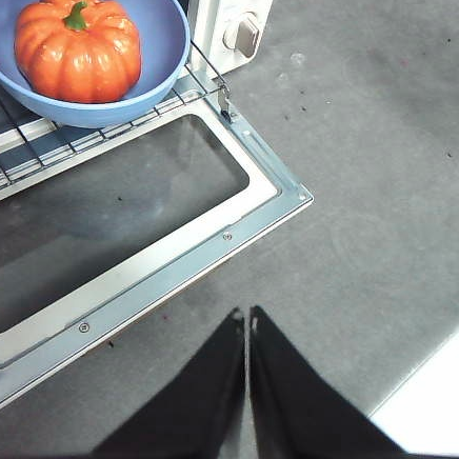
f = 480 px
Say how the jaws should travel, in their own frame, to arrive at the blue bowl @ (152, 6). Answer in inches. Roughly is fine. It's 3 in left, 3 in up and 11 in forward.
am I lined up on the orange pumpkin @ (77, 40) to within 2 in no
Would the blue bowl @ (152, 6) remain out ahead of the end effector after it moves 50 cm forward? no
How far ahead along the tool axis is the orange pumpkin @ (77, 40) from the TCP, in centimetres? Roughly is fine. Something like 21 cm.
